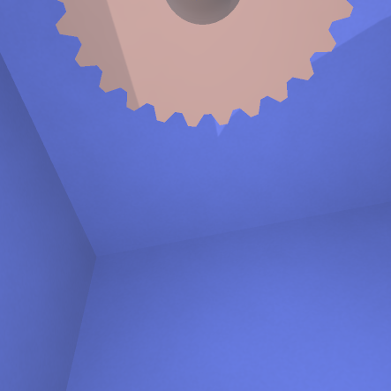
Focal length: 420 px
the bin at [191, 228] or the spot at [218, 3] nearer to camera
The spot at [218, 3]

Report the depth value at the spot at [108, 231]. Report lengths in inches.
Around 4.3 inches

Determine whether the gear at [204, 35] is located at a distance greater than 6 inches from the camera.
No

What distance is the spot at [224, 123] from the camera at? Report lengths in inches.
Around 2.8 inches

Which is farther out, the spot at [242, 258] or the spot at [251, 32]?
The spot at [242, 258]

Can you tell how far the spot at [265, 285] is from the camera? Report lengths in inches.
Around 3.7 inches

What is the distance between the camera and the spot at [95, 189]? Report lengths in inches.
Around 4.0 inches

